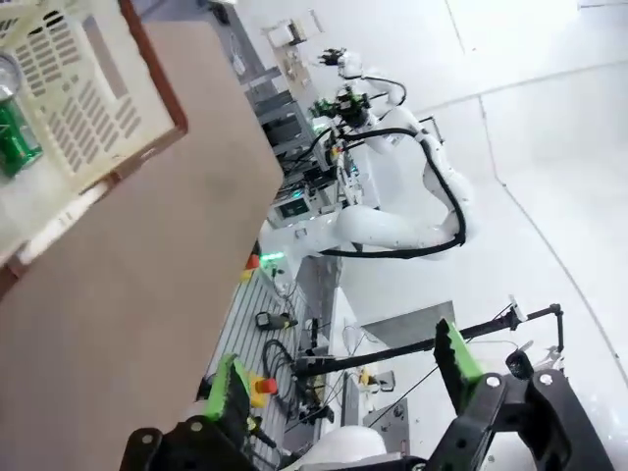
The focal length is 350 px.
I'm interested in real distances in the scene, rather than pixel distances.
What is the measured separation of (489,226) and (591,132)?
6.770 ft

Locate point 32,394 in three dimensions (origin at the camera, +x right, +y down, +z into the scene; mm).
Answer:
(-298, 147, 257)

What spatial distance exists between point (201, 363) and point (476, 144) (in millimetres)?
4402

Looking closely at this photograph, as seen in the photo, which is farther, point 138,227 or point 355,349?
point 355,349

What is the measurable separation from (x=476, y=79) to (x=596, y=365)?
10.882ft

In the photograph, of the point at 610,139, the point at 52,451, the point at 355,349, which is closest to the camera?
the point at 52,451

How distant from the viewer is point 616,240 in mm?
2504

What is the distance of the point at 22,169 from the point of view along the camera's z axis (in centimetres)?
29.9

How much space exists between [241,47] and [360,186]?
227.1 cm

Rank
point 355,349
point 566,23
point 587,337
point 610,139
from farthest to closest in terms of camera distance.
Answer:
point 610,139, point 566,23, point 587,337, point 355,349

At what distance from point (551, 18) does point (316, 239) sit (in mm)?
4247

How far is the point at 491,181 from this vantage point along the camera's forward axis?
429.1cm

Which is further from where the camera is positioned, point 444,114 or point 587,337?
point 444,114

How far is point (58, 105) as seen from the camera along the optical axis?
31.7cm

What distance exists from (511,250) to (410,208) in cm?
139.0

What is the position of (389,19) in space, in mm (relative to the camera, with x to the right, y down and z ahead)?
(768, -2657, 3377)

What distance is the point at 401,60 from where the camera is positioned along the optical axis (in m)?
3.646

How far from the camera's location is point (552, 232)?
10.210 feet

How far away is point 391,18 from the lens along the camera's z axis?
3.360 m

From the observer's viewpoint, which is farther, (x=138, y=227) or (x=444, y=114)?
(x=444, y=114)

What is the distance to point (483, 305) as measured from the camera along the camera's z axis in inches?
119.25

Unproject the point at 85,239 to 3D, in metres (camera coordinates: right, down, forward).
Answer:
(-0.305, -0.017, 0.390)

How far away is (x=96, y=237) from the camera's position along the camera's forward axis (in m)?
0.408
